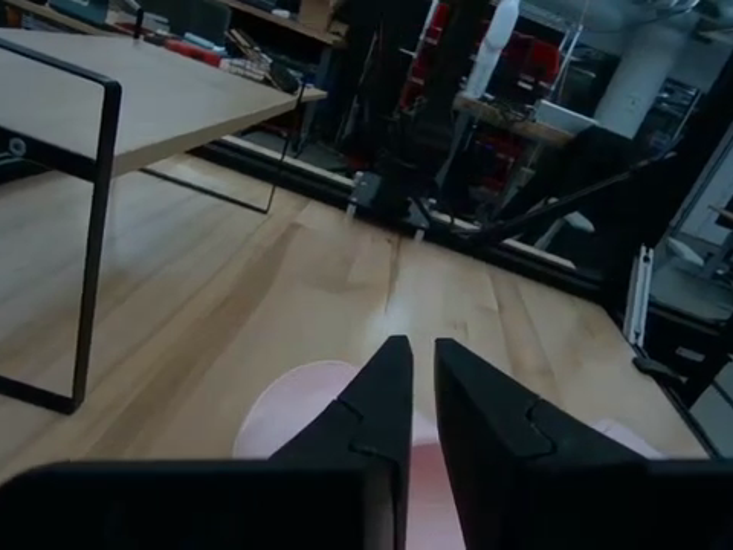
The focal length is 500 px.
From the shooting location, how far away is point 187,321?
385 mm

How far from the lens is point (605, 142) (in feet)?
7.459

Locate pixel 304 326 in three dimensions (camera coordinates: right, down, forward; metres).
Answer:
(-0.053, 0.044, 0.430)

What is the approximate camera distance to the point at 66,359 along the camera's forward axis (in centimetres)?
31.4

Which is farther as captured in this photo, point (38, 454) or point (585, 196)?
point (585, 196)

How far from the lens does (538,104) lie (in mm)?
2542

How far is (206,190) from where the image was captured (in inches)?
25.38

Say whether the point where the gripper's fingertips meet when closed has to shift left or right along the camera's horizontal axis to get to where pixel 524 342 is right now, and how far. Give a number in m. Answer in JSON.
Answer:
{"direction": "right", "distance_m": 0.162}

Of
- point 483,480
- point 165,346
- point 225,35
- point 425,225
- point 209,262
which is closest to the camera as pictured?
point 483,480

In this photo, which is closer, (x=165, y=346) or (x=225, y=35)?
(x=165, y=346)

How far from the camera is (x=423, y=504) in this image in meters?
0.301

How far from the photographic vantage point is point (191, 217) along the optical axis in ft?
1.821

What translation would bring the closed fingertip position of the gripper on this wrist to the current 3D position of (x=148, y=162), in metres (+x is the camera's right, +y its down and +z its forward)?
(-0.130, -0.081, 0.160)

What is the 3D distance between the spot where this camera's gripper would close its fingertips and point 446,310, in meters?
0.446

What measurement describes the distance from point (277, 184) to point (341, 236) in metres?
0.175

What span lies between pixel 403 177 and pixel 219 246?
12.81 inches

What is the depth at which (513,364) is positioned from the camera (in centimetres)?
49.0

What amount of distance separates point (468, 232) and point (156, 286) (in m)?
0.499

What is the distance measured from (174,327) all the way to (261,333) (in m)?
0.066

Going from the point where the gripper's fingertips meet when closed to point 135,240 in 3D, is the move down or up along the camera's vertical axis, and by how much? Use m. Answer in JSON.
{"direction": "up", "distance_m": 0.052}

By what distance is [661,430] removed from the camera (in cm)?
46.9

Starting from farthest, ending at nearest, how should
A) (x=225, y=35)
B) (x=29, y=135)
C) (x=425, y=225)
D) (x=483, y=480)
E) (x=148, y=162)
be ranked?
(x=225, y=35) > (x=425, y=225) > (x=148, y=162) > (x=29, y=135) > (x=483, y=480)

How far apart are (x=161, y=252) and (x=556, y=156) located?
2311mm

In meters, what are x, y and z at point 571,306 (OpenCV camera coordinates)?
(0.296, 0.045, 0.704)

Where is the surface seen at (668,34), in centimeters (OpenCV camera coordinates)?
(250.9, -200.1, 402.5)

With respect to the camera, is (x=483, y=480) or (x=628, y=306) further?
(x=628, y=306)

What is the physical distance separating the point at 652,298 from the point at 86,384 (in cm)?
79.6
